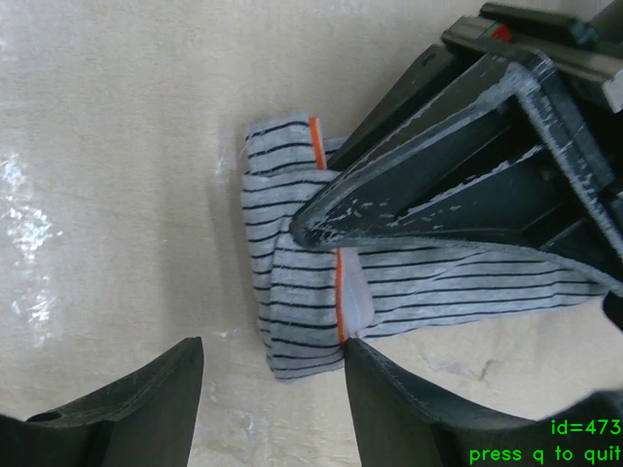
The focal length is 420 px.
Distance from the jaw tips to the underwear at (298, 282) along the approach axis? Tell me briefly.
2.0 centimetres in the pointing direction.
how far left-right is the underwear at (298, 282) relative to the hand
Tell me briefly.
Around 0.9 centimetres to the right.
